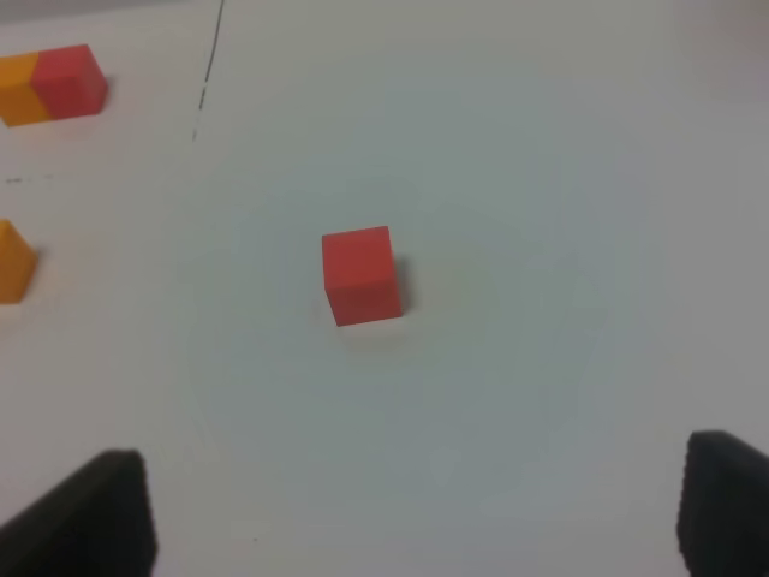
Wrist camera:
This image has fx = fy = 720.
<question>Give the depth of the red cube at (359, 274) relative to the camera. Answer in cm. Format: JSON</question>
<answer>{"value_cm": 39.1}</answer>
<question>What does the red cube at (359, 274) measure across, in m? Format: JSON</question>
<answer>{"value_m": 0.040}</answer>
